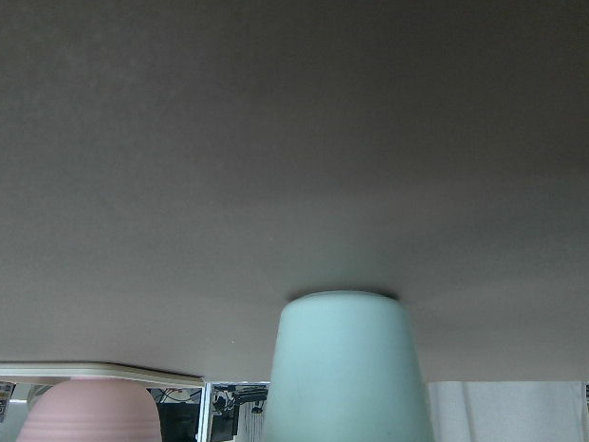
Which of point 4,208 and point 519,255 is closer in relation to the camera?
point 4,208

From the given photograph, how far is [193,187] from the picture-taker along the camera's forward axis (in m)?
0.101

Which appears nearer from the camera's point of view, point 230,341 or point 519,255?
point 519,255

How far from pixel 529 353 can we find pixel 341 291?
0.288 metres

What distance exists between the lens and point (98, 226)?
0.123 metres

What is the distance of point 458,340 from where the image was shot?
0.321m

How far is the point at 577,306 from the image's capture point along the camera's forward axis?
213 millimetres

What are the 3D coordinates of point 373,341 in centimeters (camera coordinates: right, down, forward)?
(3.0, 4.7, 16.9)

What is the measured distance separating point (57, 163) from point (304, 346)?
11.5 cm

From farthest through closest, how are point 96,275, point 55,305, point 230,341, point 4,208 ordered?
point 230,341 → point 55,305 → point 96,275 → point 4,208

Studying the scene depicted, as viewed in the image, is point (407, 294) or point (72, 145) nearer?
point (72, 145)

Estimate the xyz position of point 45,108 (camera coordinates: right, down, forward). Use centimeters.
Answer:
(-4.2, -1.9, 7.5)

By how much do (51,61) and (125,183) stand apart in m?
0.038

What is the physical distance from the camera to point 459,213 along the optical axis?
0.370 feet

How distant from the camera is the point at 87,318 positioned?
25.3 cm

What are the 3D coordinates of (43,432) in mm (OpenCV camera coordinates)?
(-322, 272, 561)

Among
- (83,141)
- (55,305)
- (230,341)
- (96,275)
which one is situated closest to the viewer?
(83,141)

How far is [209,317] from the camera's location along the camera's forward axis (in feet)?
0.805

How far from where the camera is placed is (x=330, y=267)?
158 millimetres

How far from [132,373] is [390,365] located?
44.3 centimetres

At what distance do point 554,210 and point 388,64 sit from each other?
71 millimetres

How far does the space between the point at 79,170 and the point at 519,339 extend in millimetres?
315

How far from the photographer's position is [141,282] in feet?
0.585
